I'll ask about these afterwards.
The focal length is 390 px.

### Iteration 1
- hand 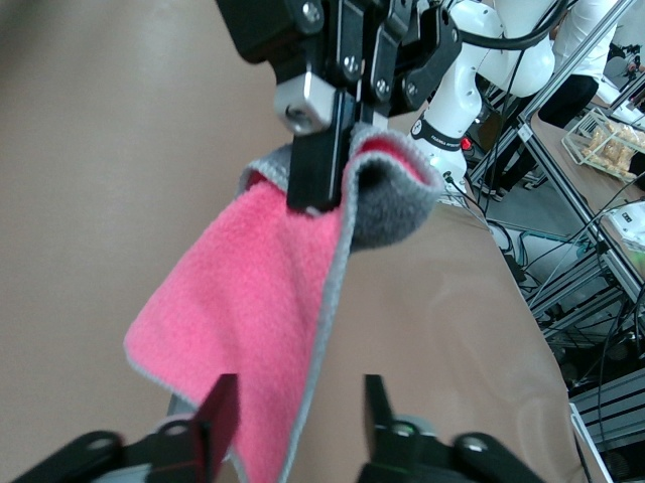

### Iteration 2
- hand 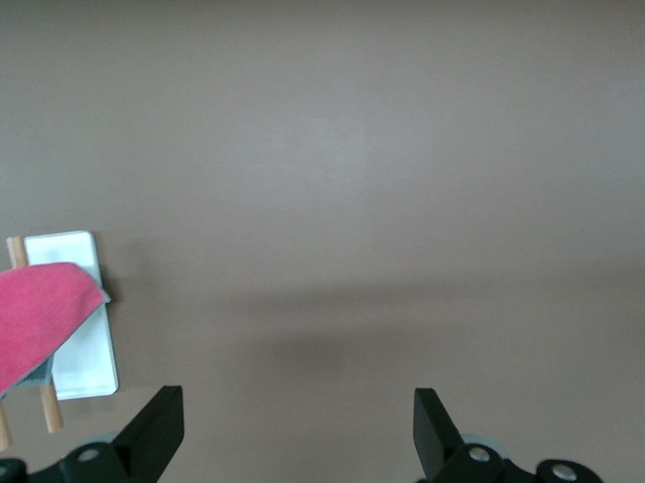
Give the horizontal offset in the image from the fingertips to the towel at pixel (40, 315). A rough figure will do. 33 cm to the left
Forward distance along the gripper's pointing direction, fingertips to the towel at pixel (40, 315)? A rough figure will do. about 29 cm
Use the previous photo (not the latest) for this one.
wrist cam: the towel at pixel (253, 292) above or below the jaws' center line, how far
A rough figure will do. 4 cm up
